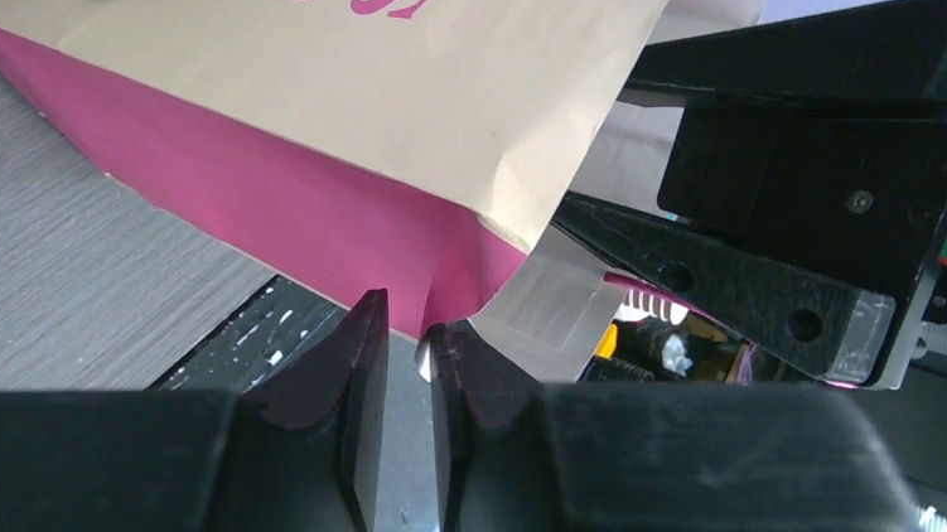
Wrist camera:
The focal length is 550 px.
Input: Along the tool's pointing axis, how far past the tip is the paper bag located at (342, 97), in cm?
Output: 1.8
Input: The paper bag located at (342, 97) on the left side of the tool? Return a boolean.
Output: true
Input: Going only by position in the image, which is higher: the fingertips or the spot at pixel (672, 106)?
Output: the spot at pixel (672, 106)
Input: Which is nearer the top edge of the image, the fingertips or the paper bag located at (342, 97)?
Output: the paper bag located at (342, 97)
